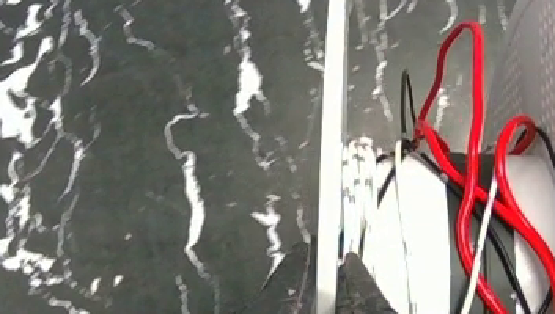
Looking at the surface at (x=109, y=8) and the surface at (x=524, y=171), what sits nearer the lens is the surface at (x=524, y=171).
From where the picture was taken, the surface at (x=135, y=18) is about 37.1 cm away.
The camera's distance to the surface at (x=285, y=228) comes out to 34.4 cm.
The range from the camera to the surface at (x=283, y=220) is 34.4 cm.
